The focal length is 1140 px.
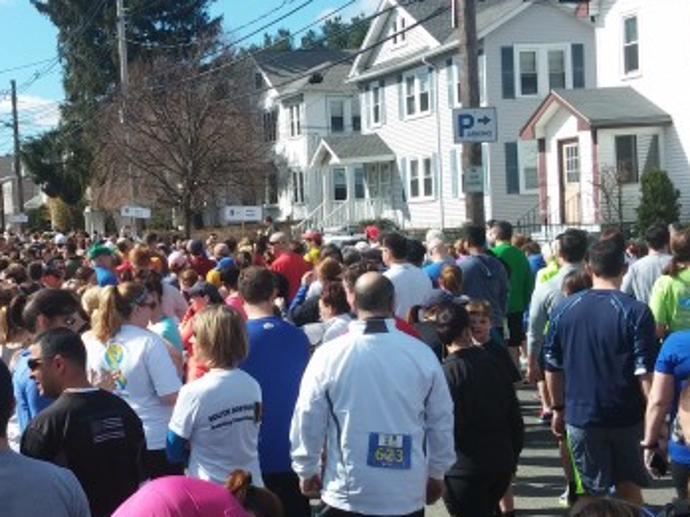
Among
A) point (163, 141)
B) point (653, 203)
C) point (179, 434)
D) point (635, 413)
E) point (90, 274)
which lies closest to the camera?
point (179, 434)

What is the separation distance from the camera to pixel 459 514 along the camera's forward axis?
21.6ft

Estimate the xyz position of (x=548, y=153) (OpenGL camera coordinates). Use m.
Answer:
(6.29, 3.29, -37.28)

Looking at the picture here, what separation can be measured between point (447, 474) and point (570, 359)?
1453 mm

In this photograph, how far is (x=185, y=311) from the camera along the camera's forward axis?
36.0ft

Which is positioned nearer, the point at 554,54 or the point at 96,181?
the point at 554,54

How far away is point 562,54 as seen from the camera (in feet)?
139

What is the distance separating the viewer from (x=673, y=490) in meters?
9.60

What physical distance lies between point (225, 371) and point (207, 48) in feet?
130

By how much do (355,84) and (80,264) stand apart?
126 feet

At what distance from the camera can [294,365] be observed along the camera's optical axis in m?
7.04

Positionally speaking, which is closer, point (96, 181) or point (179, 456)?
point (179, 456)

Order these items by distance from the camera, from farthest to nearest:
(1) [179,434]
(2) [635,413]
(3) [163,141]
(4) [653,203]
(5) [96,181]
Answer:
1. (5) [96,181]
2. (3) [163,141]
3. (4) [653,203]
4. (2) [635,413]
5. (1) [179,434]

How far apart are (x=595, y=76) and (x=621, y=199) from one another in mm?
9814

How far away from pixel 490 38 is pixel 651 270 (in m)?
31.5

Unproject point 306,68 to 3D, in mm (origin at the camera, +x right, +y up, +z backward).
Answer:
(-2089, 10009, -60613)

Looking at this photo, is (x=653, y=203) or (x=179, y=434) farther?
(x=653, y=203)

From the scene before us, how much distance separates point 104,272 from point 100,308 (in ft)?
17.6

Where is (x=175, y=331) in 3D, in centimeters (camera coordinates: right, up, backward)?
(-127, -55, -847)

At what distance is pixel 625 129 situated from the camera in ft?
112

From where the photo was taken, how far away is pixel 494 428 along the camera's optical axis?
6.76 meters

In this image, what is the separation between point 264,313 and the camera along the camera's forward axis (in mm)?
7230

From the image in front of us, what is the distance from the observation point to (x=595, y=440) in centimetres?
749
